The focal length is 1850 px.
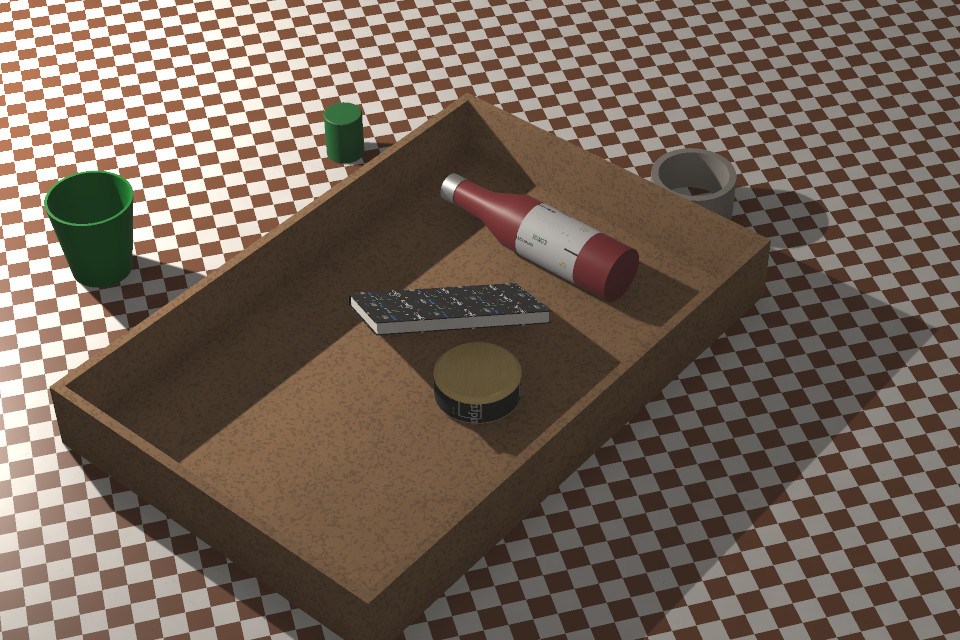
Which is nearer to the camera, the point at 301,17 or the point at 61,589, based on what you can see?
the point at 61,589

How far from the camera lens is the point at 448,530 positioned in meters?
1.579

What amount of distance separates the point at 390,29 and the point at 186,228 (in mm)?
433

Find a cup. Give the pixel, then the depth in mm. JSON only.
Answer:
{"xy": [98, 242], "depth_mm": 1874}

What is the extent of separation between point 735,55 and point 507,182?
0.371 m

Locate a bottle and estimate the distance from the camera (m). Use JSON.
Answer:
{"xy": [549, 238], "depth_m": 1.894}

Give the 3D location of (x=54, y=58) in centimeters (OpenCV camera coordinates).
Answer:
(-51.5, -31.6, 223.5)

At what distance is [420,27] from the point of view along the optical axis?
2277 millimetres

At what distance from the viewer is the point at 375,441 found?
1.756 metres

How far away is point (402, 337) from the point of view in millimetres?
1862

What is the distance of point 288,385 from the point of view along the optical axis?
5.947 ft

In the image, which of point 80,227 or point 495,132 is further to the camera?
point 495,132

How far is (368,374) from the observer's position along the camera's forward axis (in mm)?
1823

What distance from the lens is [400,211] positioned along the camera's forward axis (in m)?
2.010

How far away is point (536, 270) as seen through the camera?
6.351 feet

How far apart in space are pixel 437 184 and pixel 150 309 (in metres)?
0.354

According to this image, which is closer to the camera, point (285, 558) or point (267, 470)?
point (285, 558)

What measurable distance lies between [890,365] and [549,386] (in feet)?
1.115

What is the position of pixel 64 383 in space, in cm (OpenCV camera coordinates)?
(-38.6, 5.9, 171.5)
